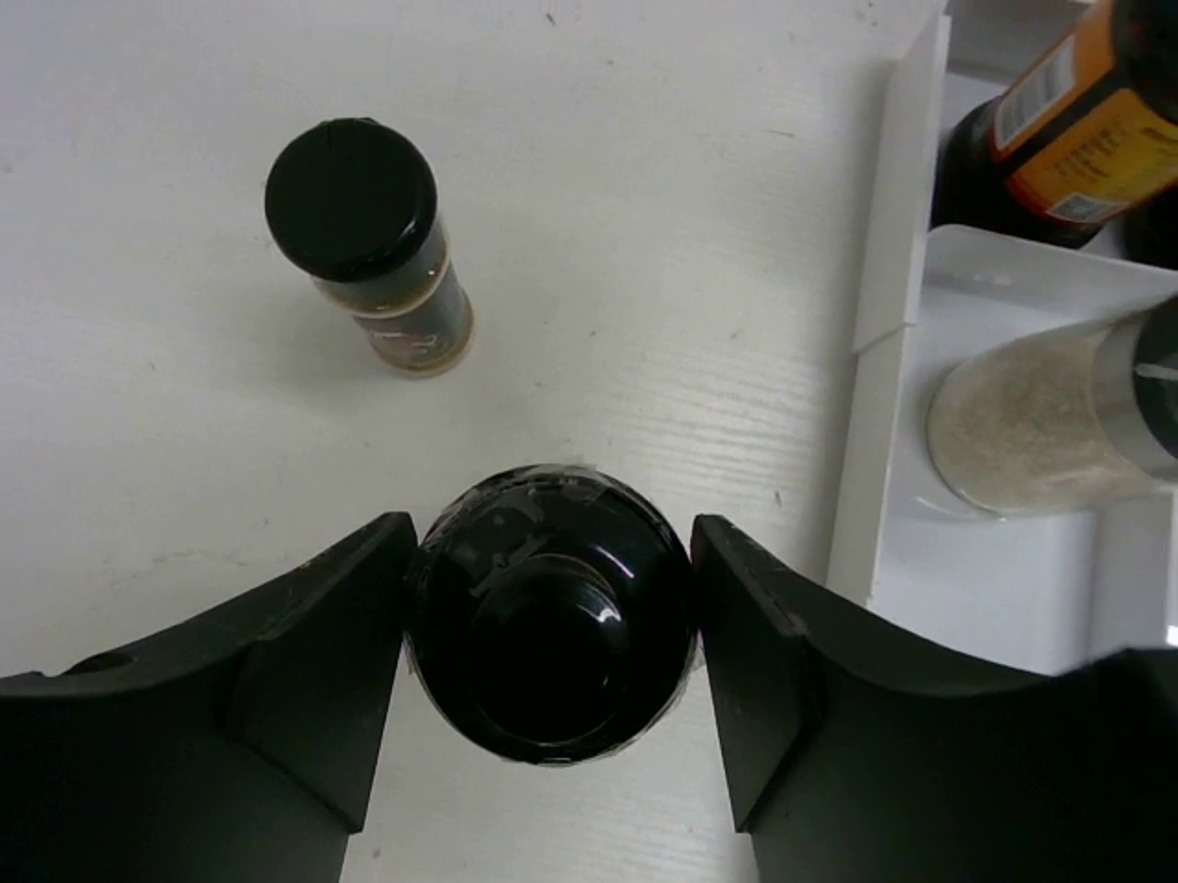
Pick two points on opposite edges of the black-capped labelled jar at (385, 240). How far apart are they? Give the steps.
Physical span ≈ 3.8 cm
Edges: (328, 295), (438, 192)
Apparent span = sqrt((438 - 328)^2 + (295 - 192)^2) = 151 px
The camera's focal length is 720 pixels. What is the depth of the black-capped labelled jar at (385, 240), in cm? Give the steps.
Depth = focal length * physical span / apparent span = 720 * 3.8 / 151 = 18.1 cm
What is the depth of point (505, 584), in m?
0.12
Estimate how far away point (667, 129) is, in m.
0.29
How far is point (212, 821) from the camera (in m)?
0.07
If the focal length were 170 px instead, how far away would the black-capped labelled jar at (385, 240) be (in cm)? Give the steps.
Depth = focal length * physical span / apparent span = 170 * 3.8 / 151 = 4.3 cm
